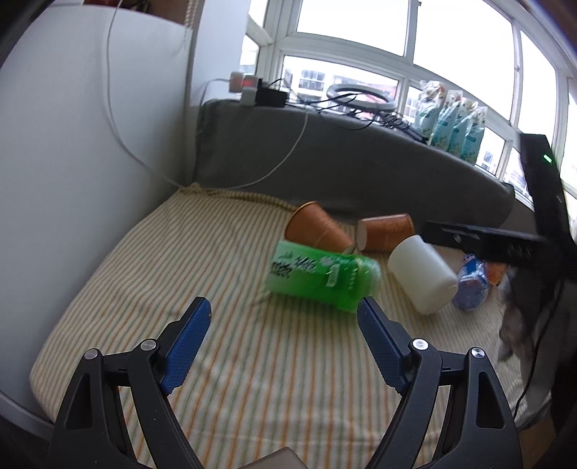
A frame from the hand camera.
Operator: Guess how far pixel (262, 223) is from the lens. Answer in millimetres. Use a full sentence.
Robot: From where the picture was taken, pixel (262, 223) is about 377 millimetres away.
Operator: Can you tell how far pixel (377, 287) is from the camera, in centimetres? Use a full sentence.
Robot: The estimated depth of pixel (377, 287) from the camera is 21.1 centimetres.
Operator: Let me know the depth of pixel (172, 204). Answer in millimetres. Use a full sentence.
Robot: Relative to the camera, pixel (172, 204) sits at a depth of 381 millimetres.
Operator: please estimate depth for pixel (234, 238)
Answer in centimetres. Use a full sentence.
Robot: The range from the camera to pixel (234, 238) is 33.1 centimetres.
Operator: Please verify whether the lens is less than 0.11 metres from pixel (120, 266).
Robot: Nope.
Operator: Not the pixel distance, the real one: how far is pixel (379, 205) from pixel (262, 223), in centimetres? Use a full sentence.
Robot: As the crow flies, pixel (379, 205) to pixel (262, 223) is 25.8 centimetres.
